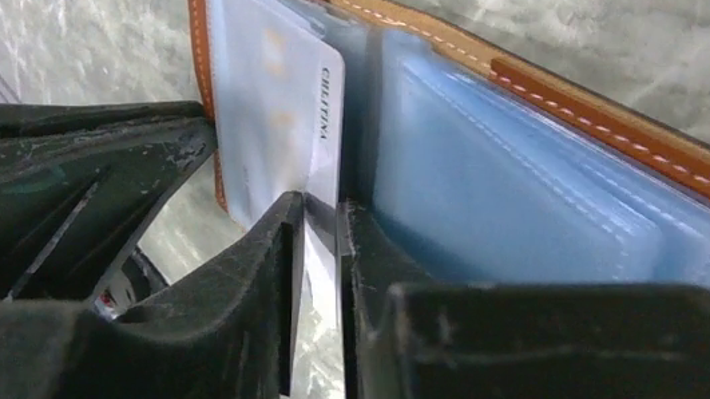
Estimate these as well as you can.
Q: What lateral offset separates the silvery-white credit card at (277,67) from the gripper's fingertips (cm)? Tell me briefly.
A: Just about 1.1 cm to the left.
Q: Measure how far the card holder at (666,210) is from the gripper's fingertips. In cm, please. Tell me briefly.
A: About 8.6 cm from the card holder at (666,210).
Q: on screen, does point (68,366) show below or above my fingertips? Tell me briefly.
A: Point (68,366) appears below the fingertips in the camera image.
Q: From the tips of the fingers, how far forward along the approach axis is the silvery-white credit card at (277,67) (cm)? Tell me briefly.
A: 2.1 cm forward.
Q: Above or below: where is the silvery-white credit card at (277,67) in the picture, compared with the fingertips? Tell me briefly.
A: The silvery-white credit card at (277,67) appears above the fingertips in the picture.
